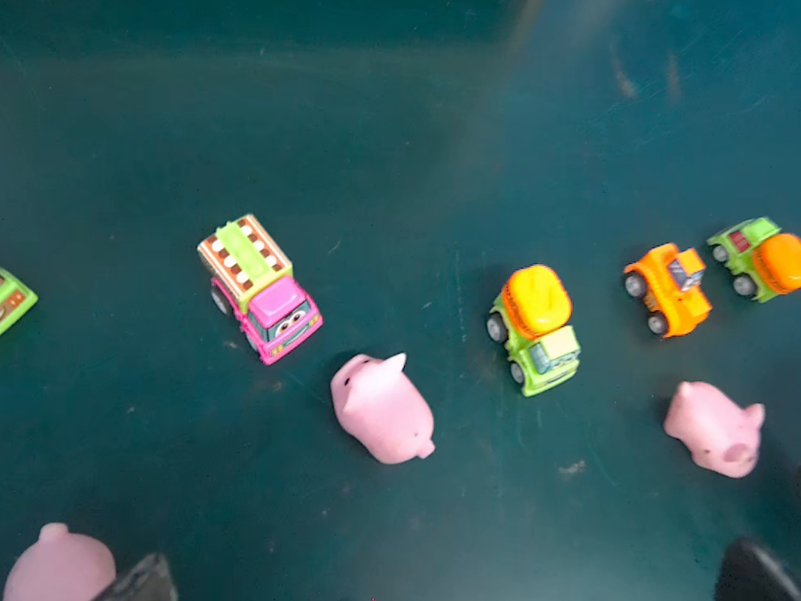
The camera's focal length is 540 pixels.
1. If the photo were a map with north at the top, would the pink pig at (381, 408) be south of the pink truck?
yes
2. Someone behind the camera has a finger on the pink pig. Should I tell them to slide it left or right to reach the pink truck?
left
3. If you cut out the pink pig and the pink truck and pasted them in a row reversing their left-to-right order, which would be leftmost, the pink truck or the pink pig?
the pink pig
